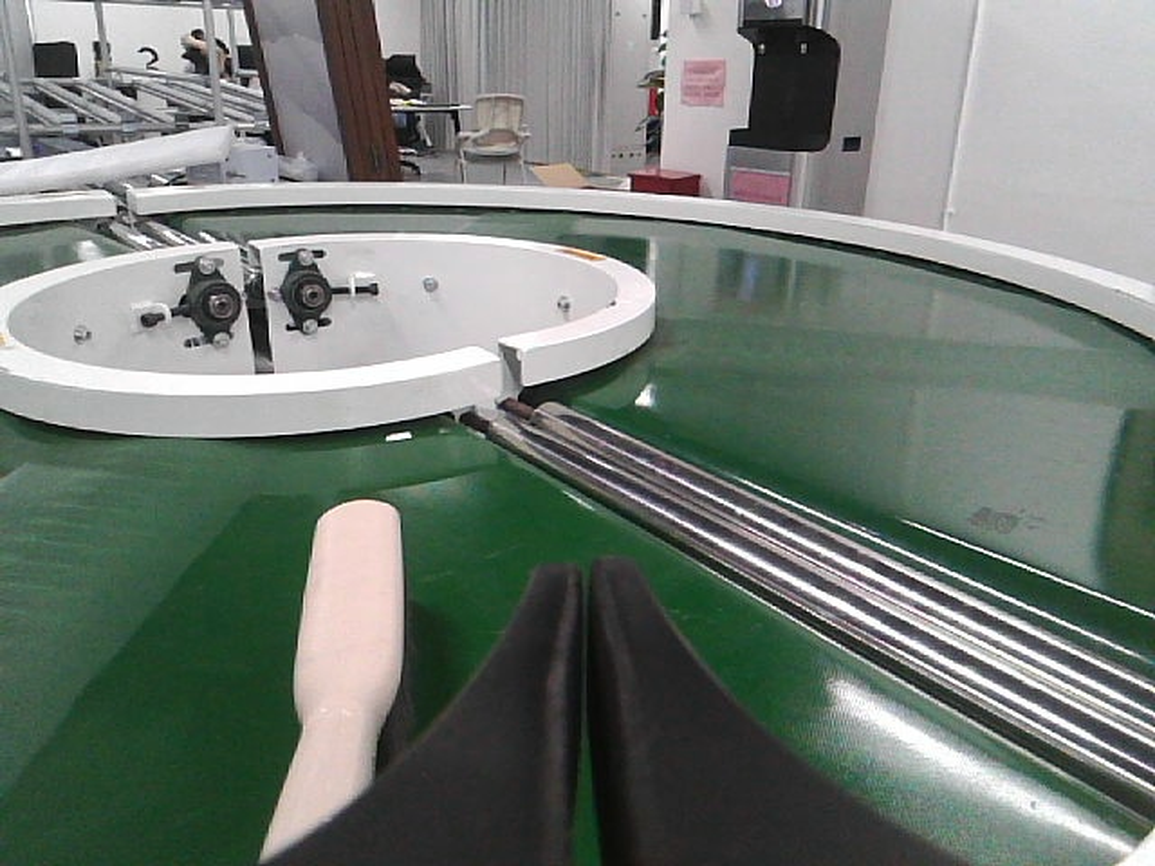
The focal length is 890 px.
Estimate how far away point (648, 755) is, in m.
0.073
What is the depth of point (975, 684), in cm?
39.2
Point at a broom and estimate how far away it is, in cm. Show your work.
Position in the image: (347, 621)
Endpoints: (295, 675), (395, 691)
Span in pixels = √((395 − 295)² + (691 − 675)²) = 101 px
Actual span ≈ 3.5 cm
Distance = focal length × actual span ÷ span in pixels = 890 × 3.5 ÷ 101 = 30.8 cm
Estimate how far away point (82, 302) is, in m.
0.903
